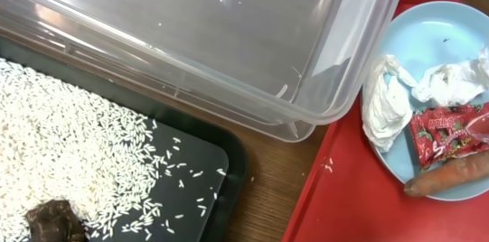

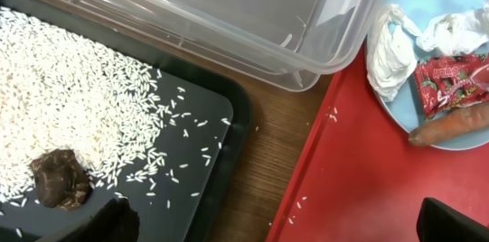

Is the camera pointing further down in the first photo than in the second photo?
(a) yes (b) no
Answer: (b) no
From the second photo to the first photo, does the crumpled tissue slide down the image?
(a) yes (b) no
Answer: (a) yes
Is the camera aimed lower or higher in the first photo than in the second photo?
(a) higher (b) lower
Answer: (a) higher
